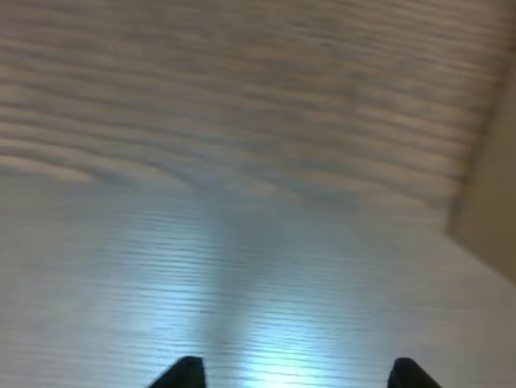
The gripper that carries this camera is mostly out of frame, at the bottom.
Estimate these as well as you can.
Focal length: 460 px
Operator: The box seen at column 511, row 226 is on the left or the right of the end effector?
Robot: right
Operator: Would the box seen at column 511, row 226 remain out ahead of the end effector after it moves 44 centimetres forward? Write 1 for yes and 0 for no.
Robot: 0
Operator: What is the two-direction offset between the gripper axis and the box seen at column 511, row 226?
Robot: right: 13.5 centimetres, down: 5.6 centimetres
